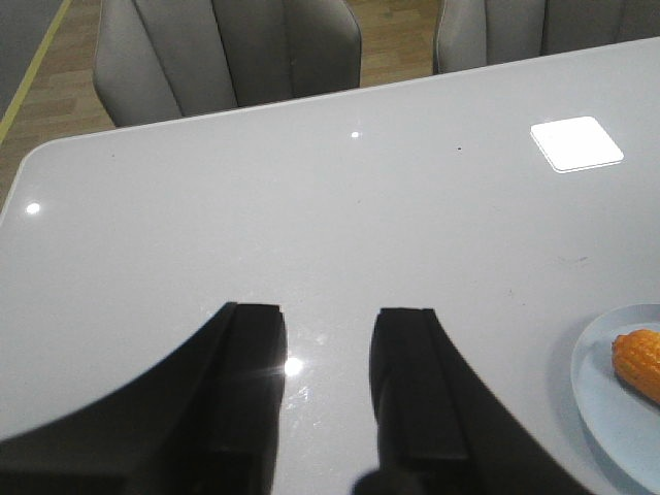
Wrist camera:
Give me the range from the camera to the surface at (218, 295). [inches] Digits only.
Answer:
22.1
Does the surface at (26, 86) lie farther from the camera than the surface at (608, 282)?
Answer:
yes
Estimate, in the real 3D scene, the distance from the surface at (218, 295) to the surface at (131, 479). [inches] Digits only.
Answer:
20.4
